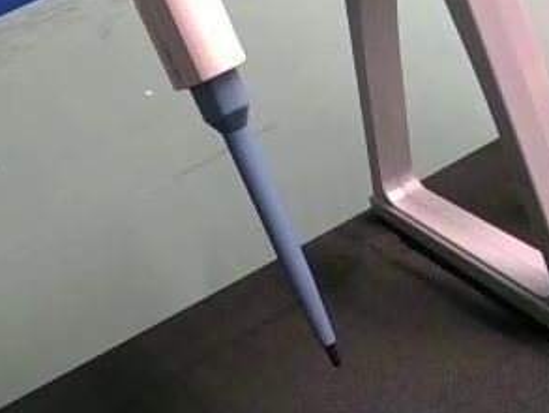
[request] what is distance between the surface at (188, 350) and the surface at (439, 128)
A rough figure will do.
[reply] 0.53 m
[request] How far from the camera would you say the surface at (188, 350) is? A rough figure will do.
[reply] 0.40 m
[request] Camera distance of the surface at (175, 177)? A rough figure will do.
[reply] 0.73 m
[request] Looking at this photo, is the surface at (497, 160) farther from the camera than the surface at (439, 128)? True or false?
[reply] false
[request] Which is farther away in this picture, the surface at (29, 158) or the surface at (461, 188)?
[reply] the surface at (29, 158)
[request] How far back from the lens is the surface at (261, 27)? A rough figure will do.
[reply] 0.73 m
